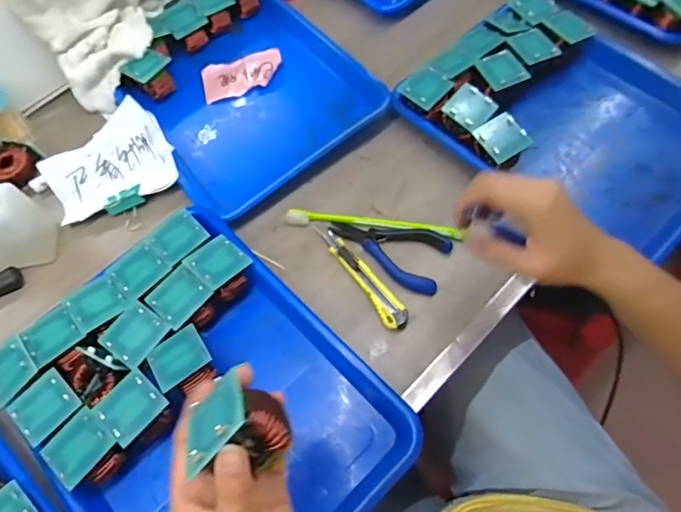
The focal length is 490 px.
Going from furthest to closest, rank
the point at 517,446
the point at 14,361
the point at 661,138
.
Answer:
the point at 661,138, the point at 517,446, the point at 14,361

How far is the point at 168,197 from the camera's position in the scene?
552 millimetres

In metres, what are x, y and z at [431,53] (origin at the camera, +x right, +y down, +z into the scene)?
(0.125, -0.278, 0.663)

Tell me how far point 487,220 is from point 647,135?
359 mm

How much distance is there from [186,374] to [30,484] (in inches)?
5.98

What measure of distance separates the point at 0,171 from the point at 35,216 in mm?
107

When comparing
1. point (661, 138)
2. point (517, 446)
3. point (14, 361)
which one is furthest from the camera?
point (661, 138)

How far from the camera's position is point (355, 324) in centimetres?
47.2

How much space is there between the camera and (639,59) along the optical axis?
1.871ft

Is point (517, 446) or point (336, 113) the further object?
point (336, 113)

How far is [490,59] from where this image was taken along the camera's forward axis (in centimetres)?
55.0

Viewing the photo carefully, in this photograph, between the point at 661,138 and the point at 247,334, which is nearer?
the point at 247,334

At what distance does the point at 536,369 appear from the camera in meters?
0.53

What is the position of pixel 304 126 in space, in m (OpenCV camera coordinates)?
(-0.043, -0.155, 0.580)

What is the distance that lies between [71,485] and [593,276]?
0.42 m

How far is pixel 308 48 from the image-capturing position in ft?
2.06

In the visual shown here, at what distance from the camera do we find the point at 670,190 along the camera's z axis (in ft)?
1.73

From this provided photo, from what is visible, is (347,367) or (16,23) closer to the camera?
(347,367)

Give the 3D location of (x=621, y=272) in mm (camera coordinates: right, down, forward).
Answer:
(204, 12, 347)

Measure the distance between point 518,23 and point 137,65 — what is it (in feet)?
1.53

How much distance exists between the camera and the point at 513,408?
0.50 m

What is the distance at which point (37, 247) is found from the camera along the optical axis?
0.52 metres

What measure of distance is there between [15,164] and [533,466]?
25.83 inches
